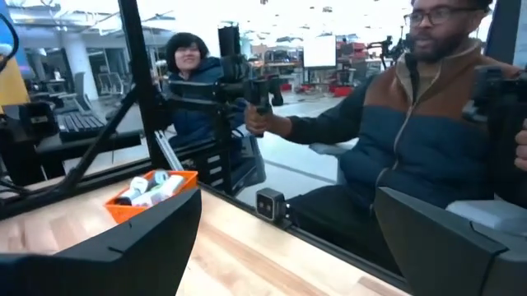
Moving straight along its axis, the tool tip reaches the level of the orange basket at (123, 212) after 11.4 inches.
To line up on the orange basket at (123, 212), the camera view shows the gripper should go down.
To reach the orange basket at (123, 212), the hand has to go left.
